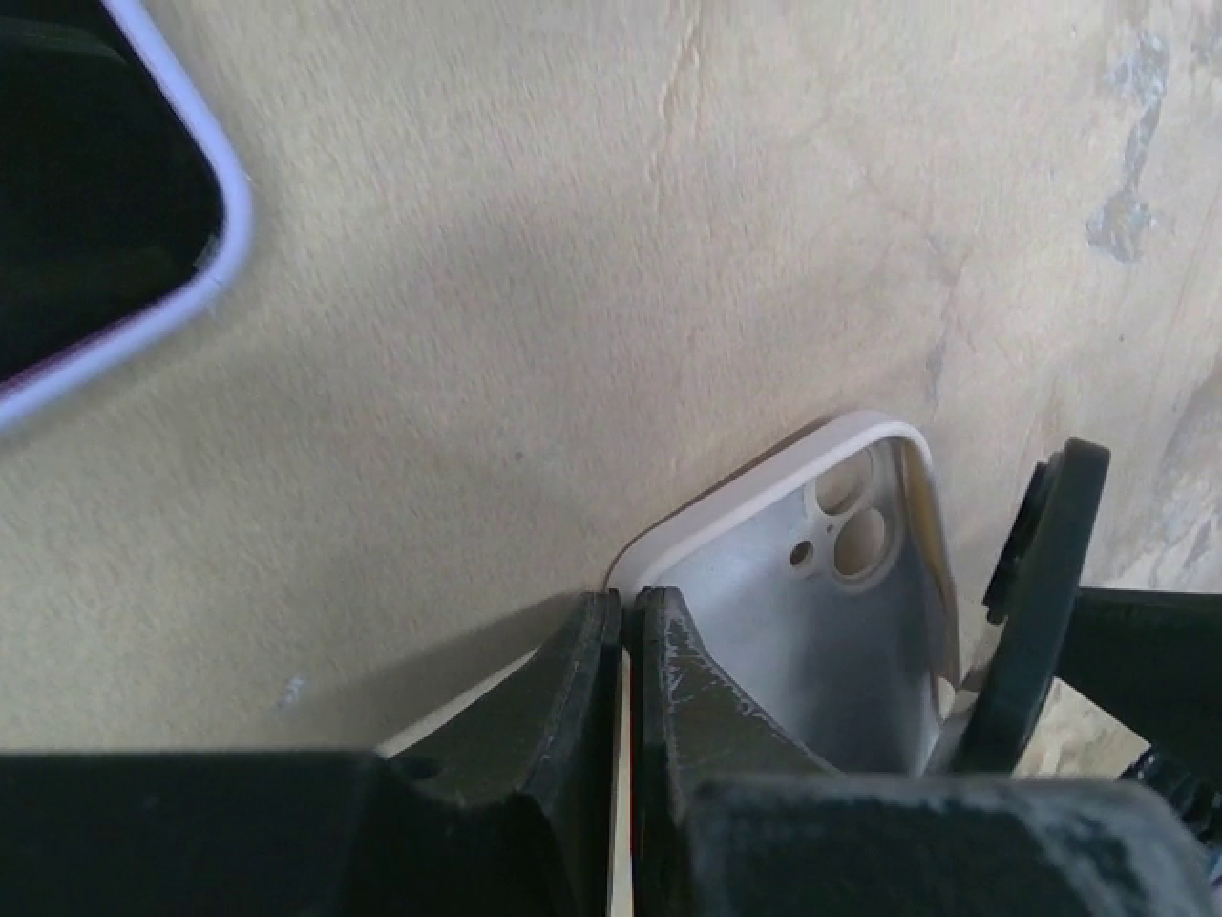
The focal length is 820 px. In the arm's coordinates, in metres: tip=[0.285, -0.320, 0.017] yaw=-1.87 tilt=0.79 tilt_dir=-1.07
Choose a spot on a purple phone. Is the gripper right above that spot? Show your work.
Purple phone: at (54, 214)
Going straight down, the gripper lands at: (608, 588)
Error right in the image: about -0.074 m
Error up in the image: about 0.066 m
Image right, in the arm's axes = (cos(yaw), sin(yaw)) = (cos(-1.87), sin(-1.87)) = (-0.295, -0.956)
Image up, in the arm's axes = (-sin(yaw), cos(yaw)) = (0.956, -0.295)
Move = error right * image right + error up * image up = -0.074 * (-0.295, -0.956) + 0.066 * (0.956, -0.295) = (0.085, 0.051) m
Goal = tip + move = (0.285, -0.320) + (0.085, 0.051) = (0.370, -0.269) m
Distance to move = sqrt(0.085^2 + 0.051^2) = 0.099 m
Lined up (within 0.02 m)? 0.099 >= 0.02, so no
